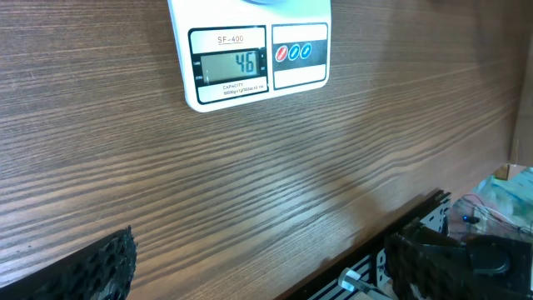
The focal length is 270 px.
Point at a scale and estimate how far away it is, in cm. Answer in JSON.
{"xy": [252, 44], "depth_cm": 21.9}
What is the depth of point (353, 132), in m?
0.342
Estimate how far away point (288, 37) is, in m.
0.237
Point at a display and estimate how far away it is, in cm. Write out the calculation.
Pixel: (228, 66)
Opposite edges: (228, 53), (231, 78)
Apparent span = sqrt((231 - 228)^2 + (78 - 53)^2) = 25 px
True span: about 1.9 cm
Distance from the camera = focal length * true span / apparent span = 270 * 1.9 / 25 = 20.5 cm
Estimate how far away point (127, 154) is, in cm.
20.2
